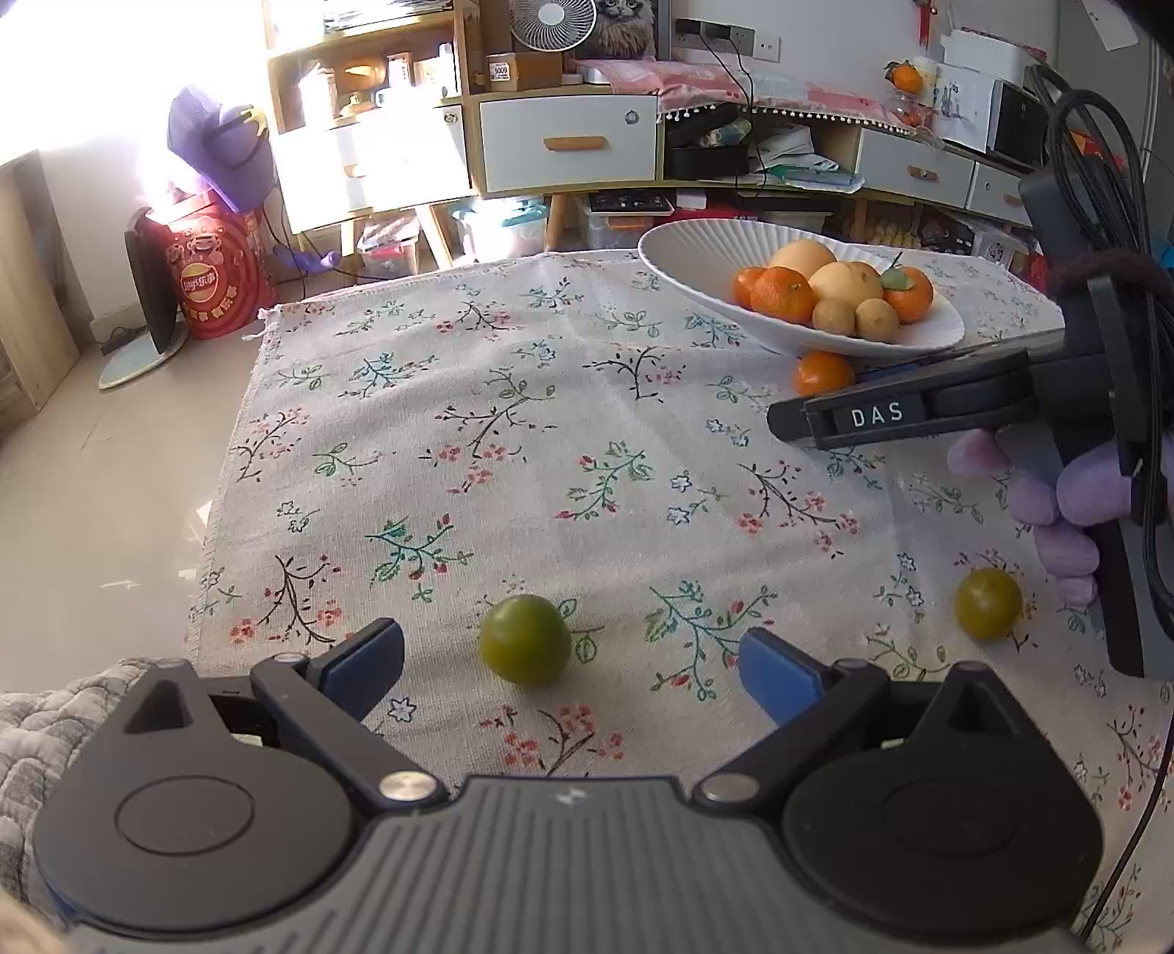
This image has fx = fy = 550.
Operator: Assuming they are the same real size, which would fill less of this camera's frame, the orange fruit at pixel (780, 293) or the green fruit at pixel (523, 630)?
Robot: The orange fruit.
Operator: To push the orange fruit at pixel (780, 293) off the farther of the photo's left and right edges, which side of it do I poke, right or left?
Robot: Right.
